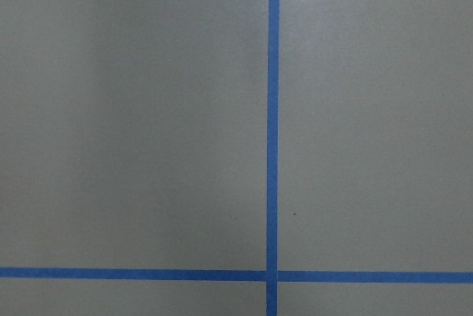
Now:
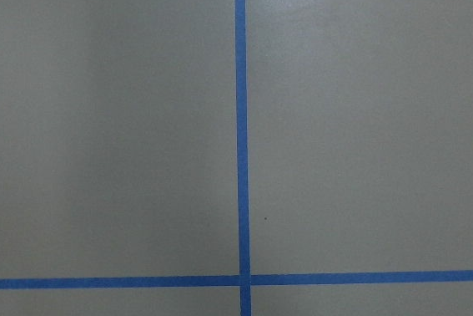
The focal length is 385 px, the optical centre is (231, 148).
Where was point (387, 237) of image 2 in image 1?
[419, 237]
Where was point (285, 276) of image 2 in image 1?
[313, 273]
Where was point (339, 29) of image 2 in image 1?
[375, 21]
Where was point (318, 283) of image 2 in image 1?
[346, 281]
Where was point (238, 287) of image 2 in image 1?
[264, 283]
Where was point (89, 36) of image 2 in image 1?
[118, 22]
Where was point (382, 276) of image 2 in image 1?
[413, 276]
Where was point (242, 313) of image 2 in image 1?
[268, 309]
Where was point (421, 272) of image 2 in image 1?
[453, 273]
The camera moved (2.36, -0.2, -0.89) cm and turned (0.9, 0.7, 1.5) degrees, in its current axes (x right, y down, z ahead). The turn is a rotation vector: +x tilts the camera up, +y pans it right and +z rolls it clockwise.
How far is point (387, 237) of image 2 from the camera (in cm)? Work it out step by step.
In image 1: (419, 237)
Lens distortion: small
Corrected for the turn = (419, 237) rotated by (-0.9, -0.7, -1.5) degrees = (416, 238)
Disparity in x = 416 - 387 = 29 px
Pixels from centre = 416 - 231 = 185 px
Depth = (focal length · move right - pixels from centre · move ahead) / disparity = (385 · 2.36 - 185 · (-0.89)) / 29 = (908.6 - (-164.65)) / 29 = 1073.25 / 29 = 37.0 cm
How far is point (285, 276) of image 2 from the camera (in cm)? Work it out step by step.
In image 1: (313, 273)
Lens distortion: small
Corrected for the turn = (313, 273) rotated by (-0.9, -0.7, -1.5) degrees = (312, 277)
Disparity in x = 312 - 285 = 27 px
Pixels from centre = 312 - 231 = 81 px
Depth = (focal length · move right - pixels from centre · move ahead) / disparity = (385 · 2.36 - 81 · (-0.89)) / 27 = (908.6 - (-72.09)) / 27 = 980.69 / 27 = 36.3 cm
